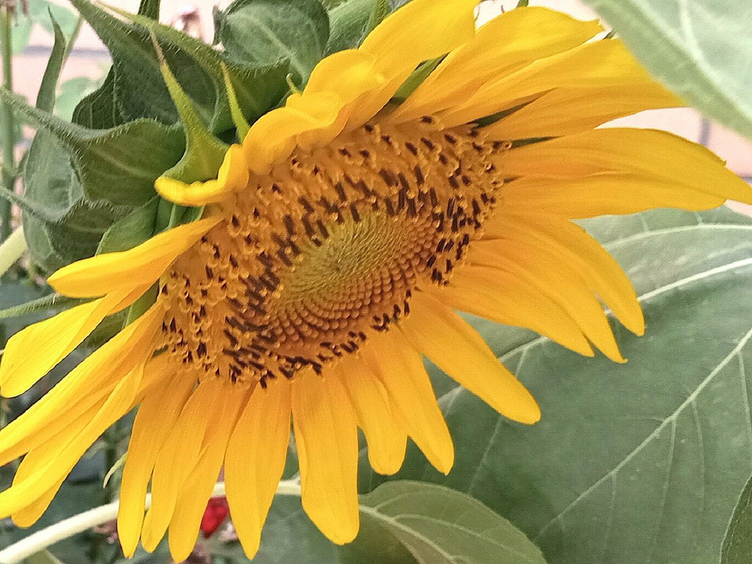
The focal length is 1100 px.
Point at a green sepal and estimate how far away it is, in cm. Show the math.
Pixel: (194, 132)
Endpoints: (155, 37), (204, 180)
Apparent size = sqrt((204 - 155)^2 + (180 - 37)^2) = 151 px
Actual size ≈ 3.8 cm
Distance from the camera = focal length * actual size / apparent size = 1100 * 3.8 / 151 = 27.7 cm
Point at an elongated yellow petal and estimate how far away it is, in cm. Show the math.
Pixel: (601, 195)
Endpoints: (504, 196), (725, 198)
Apparent size = sqrt((725 - 504)^2 + (198 - 196)^2) = 221 px
Actual size ≈ 6.7 cm
Distance from the camera = focal length * actual size / apparent size = 1100 * 6.7 / 221 = 33.3 cm
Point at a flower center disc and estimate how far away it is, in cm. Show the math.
Pixel: (330, 249)
Endpoints: (171, 349), (502, 144)
Apparent size = sqrt((502 - 171)^2 + (349 - 144)^2) = 389 px
Actual size ≈ 11.8 cm
Distance from the camera = focal length * actual size / apparent size = 1100 * 11.8 / 389 = 33.4 cm
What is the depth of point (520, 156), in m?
0.33
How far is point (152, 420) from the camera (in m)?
0.34
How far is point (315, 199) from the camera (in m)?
0.32
